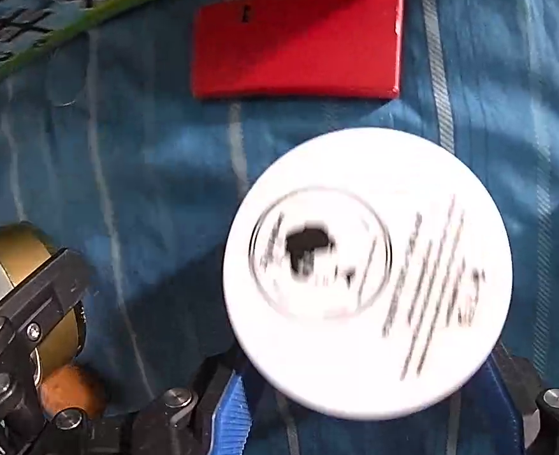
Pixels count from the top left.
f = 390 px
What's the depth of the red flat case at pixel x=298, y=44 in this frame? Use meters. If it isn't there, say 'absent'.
0.124 m.

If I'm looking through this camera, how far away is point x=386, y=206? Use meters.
0.077 m.

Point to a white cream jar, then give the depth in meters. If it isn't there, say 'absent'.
x=369, y=270, 0.076 m

